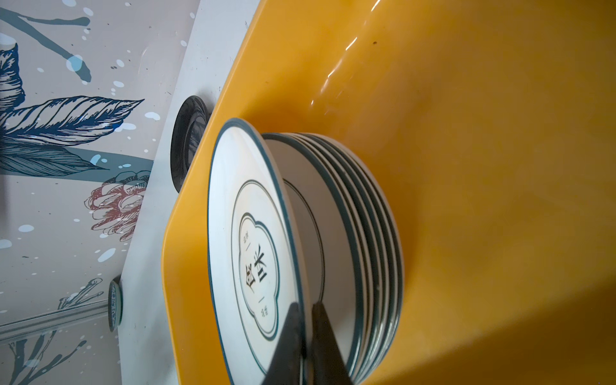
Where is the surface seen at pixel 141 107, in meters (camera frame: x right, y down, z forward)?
(-0.356, -0.164, 0.464)

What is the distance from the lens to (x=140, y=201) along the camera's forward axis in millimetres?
605

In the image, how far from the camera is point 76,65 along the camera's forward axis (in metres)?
0.376

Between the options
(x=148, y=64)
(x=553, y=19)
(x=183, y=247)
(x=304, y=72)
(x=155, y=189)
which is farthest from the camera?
(x=155, y=189)

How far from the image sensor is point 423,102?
5.36 inches

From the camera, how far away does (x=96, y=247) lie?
0.630 meters

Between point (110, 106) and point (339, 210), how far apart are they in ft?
1.830

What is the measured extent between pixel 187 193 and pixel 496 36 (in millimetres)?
252

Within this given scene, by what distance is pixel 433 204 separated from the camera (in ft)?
0.427

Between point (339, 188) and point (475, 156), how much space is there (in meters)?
0.078

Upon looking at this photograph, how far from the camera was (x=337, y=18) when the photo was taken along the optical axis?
0.154 meters

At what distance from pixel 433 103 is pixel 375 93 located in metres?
0.041

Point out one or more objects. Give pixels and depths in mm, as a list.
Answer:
- top plate (253, 253): 154 mm

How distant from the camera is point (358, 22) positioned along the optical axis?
0.160 m

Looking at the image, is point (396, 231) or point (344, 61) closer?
point (396, 231)

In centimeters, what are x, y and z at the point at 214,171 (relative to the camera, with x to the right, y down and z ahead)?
(-8.0, -1.4, 18.6)

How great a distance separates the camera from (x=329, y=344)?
0.229 feet

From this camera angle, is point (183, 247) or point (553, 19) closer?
point (553, 19)
